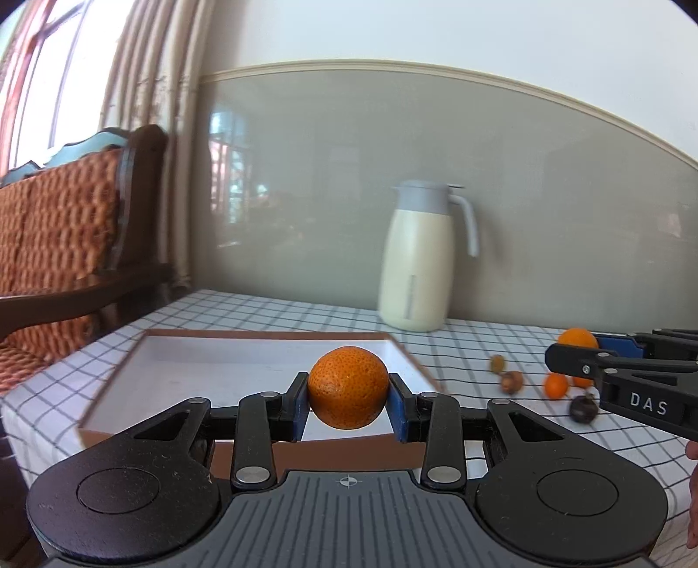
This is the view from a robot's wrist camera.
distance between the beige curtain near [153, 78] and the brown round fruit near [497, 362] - 1021 mm
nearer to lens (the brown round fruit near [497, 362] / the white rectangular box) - The white rectangular box
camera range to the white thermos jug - 578 mm
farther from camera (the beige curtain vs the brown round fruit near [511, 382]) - The beige curtain
